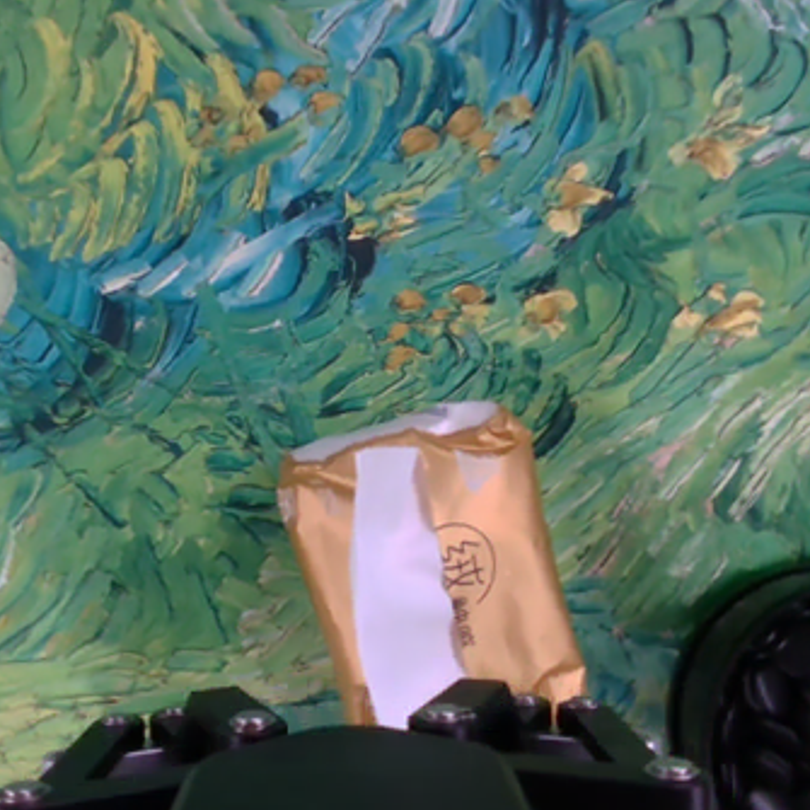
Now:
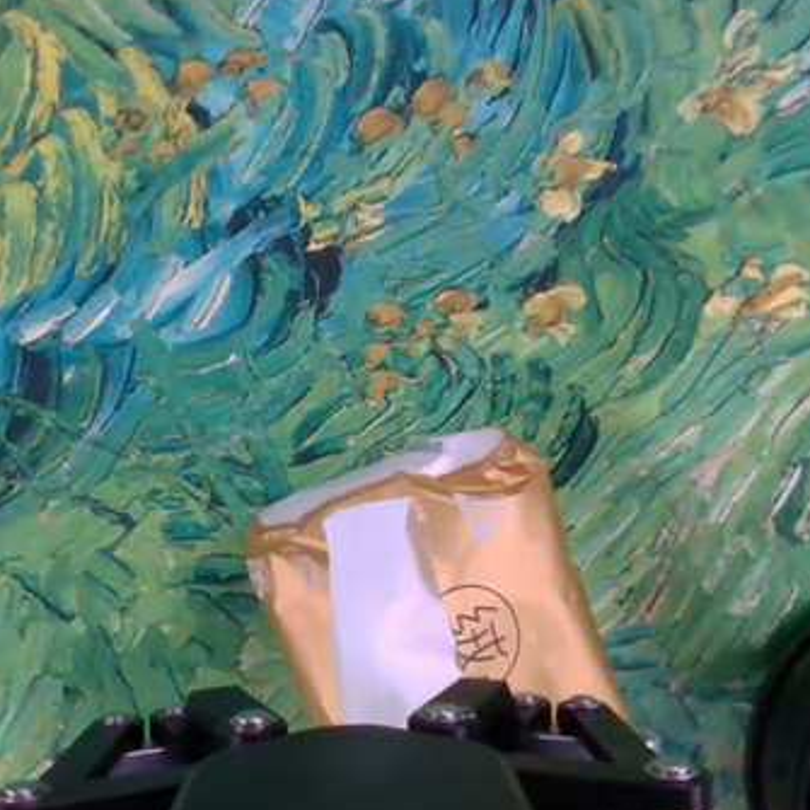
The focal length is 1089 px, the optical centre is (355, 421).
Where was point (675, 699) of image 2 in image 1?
[617, 641]
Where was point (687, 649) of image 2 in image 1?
[631, 600]
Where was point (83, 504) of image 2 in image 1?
[141, 432]
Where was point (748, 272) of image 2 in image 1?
[713, 294]
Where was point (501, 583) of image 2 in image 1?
[485, 525]
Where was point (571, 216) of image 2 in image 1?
[571, 233]
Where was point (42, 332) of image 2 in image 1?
[121, 285]
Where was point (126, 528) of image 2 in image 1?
[175, 455]
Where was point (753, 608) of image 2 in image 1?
[688, 572]
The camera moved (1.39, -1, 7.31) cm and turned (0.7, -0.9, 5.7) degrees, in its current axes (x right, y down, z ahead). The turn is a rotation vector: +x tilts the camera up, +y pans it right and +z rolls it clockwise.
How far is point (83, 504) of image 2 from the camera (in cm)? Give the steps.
Same point in image 1: (141, 432)
Lens distortion: small
With the camera's turn undone = (141, 432) rotated by (-0.7, 0.9, -5.7) degrees = (161, 466)
Parallax in x = 161 − 83 = 78 px
Pixels from centre = 161 − 355 = -194 px
Depth = (focal length × move right − pixels from centre × move ahead) / parallax = (1089 × 1.39 − (-194) × 7.31) / 78 = (1513.71 − (-1418.14)) / 78 = 2931.85 / 78 = 37.6 cm
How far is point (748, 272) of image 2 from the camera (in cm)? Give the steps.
Same point in image 1: (713, 294)
Lens distortion: small
With the camera's turn undone = (713, 294) rotated by (-0.7, 0.9, -5.7) degrees = (718, 271)
Parallax in x = 718 − 748 = -30 px
Pixels from centre = 718 − 355 = 363 px
Depth = (focal length × move right − pixels from centre × move ahead) / parallax = (1089 × 1.39 − 363 × 7.31) / (-30) = (1513.71 − 2653.53) / (-30) = -1139.82 / (-30) = 38.0 cm
